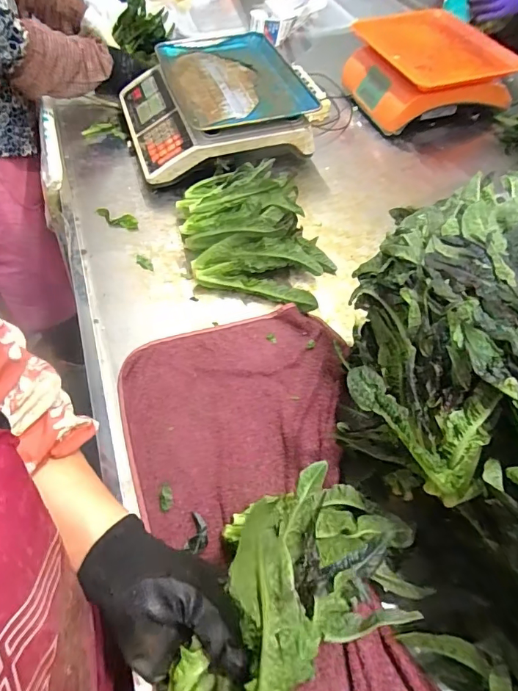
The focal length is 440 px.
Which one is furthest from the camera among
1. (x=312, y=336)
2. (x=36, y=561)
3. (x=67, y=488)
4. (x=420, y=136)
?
(x=420, y=136)

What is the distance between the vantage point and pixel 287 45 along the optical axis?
1108 millimetres

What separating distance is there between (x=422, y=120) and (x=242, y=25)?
64.5 cm

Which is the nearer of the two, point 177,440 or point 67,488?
point 67,488

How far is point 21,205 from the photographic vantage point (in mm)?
888

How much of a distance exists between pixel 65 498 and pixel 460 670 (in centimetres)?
36.0

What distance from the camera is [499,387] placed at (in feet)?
1.09

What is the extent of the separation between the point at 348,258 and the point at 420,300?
1.011ft

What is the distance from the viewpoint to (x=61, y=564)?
0.916 ft

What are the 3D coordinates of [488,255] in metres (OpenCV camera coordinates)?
(0.199, -0.081, 0.392)

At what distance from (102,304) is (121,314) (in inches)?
1.41

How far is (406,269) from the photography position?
43.0cm

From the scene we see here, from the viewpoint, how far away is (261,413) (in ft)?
1.80

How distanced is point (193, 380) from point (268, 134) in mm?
459

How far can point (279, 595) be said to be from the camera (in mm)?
273

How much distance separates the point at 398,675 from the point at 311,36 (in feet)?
4.26

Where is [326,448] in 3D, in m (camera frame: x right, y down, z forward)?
(0.075, 0.115, 0.519)

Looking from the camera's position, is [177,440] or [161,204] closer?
[177,440]

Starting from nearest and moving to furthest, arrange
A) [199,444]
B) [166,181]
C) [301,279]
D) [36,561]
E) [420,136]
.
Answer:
[36,561], [199,444], [301,279], [166,181], [420,136]

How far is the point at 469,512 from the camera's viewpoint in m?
0.42

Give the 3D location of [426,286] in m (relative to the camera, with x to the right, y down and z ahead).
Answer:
(0.150, -0.055, 0.402)

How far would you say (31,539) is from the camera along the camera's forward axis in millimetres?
242

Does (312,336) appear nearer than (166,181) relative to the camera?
Yes
